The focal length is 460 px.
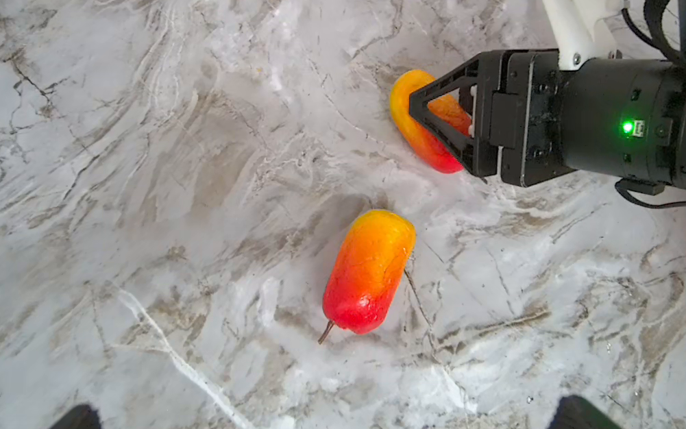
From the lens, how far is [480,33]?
393 mm

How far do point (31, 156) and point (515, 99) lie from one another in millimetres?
335

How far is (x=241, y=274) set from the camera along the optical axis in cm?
31.6

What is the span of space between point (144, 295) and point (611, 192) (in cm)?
34.1

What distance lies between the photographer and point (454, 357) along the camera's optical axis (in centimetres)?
30.8

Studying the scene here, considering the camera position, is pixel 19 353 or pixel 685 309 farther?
pixel 685 309

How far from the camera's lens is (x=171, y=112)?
350 millimetres

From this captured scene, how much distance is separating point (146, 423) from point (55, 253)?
0.404ft

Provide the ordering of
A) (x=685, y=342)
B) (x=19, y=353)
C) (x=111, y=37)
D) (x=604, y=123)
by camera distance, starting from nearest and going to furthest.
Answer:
(x=604, y=123)
(x=19, y=353)
(x=685, y=342)
(x=111, y=37)

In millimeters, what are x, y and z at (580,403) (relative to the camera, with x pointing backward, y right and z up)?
(-96, 46, -34)

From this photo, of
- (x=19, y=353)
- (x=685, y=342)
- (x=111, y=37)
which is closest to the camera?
(x=19, y=353)

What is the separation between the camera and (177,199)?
32.9 cm

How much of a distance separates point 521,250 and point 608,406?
0.326 feet

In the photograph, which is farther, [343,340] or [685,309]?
[685,309]

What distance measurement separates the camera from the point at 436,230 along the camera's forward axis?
334mm

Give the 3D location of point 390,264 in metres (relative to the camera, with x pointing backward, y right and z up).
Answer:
(-0.286, 0.028, -0.027)

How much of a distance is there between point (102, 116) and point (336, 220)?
0.646 feet

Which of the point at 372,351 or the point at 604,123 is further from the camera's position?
the point at 372,351

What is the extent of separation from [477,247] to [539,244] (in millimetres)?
45

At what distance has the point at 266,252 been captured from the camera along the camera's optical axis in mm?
321

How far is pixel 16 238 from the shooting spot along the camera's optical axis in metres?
0.312

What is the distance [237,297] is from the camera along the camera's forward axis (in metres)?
0.311

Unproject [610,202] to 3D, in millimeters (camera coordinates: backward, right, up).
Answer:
(-350, 197, 10)
